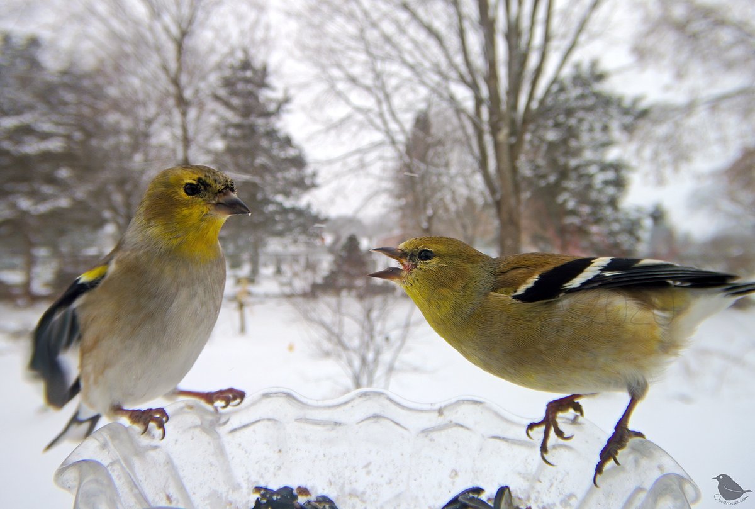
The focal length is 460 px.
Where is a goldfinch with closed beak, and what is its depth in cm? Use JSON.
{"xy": [143, 306], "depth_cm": 14.8}
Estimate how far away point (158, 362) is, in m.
0.148
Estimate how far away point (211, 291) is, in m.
0.156
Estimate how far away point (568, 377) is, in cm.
14.3
